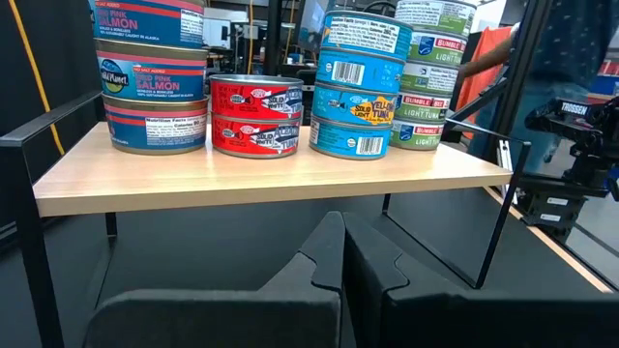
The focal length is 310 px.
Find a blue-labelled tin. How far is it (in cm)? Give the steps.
Pixel: (364, 32)
Endpoints: (325, 27), (410, 40)
Size in pixels = √((410 − 325)² + (40 − 27)²) = 86 px
Real size ≈ 7.9 cm
Depth = focal length × real size / size in pixels = 310 × 7.9 / 86 = 28.5 cm
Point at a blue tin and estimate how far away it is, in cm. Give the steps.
Pixel: (351, 141)
Endpoints: (310, 134), (387, 144)
Size in pixels = √((387 − 310)² + (144 − 134)²) = 78 px
Real size ≈ 8.0 cm
Depth = focal length × real size / size in pixels = 310 × 8.0 / 78 = 31.8 cm
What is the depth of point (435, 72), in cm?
34.1
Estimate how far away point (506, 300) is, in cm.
3.4
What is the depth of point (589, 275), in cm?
42.1
